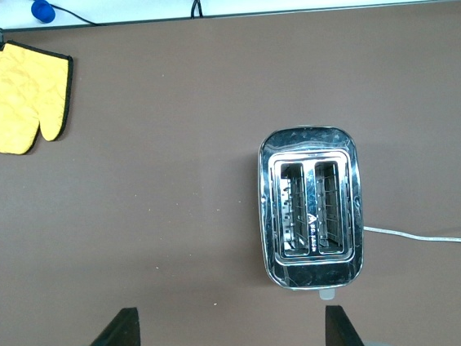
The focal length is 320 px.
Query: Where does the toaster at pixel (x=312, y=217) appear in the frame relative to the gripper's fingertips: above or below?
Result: The toaster at pixel (x=312, y=217) appears above the gripper's fingertips in the frame.
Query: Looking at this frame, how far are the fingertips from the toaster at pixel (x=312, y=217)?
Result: I'd put it at 332 mm.
